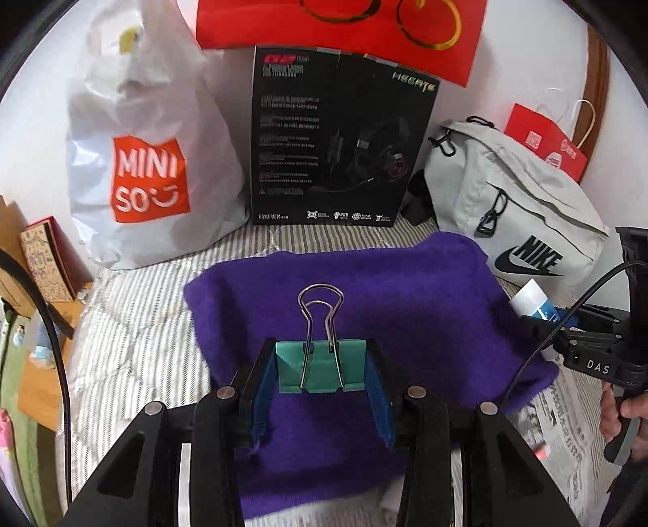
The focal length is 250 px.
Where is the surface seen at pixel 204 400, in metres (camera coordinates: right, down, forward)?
(-0.037, 0.038, 0.068)

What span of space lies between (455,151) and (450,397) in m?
0.325

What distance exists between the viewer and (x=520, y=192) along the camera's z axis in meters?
0.244

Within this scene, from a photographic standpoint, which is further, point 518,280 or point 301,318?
point 518,280

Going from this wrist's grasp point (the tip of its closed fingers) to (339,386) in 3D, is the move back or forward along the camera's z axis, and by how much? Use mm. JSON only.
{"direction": "back", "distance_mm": 23}

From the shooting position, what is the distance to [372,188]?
310mm

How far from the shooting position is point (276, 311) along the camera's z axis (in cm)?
23.6

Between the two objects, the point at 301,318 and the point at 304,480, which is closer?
the point at 304,480

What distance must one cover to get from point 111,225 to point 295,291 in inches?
8.49

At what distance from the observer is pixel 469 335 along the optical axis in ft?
0.792

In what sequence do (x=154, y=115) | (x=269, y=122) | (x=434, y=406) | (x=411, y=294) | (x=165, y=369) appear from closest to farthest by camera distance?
(x=434, y=406), (x=154, y=115), (x=165, y=369), (x=269, y=122), (x=411, y=294)

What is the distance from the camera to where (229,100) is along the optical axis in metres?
0.214

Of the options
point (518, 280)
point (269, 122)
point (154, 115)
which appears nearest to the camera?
point (154, 115)

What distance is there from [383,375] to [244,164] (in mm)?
284

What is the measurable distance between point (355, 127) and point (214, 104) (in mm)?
155

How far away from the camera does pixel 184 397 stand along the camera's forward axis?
173mm

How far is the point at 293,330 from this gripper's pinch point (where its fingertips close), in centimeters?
9.9

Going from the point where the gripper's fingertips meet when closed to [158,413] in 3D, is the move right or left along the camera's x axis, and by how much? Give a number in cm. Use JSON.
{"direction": "left", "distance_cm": 5.1}

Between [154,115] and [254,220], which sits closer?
[154,115]

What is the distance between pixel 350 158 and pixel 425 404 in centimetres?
27.7

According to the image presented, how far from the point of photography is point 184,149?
154 mm

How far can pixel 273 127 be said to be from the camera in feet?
0.751

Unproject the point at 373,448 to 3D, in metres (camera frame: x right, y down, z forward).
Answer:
(0.042, 0.131, 0.161)

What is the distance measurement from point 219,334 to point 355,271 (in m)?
0.152

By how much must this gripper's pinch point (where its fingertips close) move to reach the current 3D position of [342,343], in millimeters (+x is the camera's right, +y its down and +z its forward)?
(10, -7, -22)

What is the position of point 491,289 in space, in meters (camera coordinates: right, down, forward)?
(0.221, 0.010, 0.266)

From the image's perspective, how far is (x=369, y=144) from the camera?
25.9 centimetres
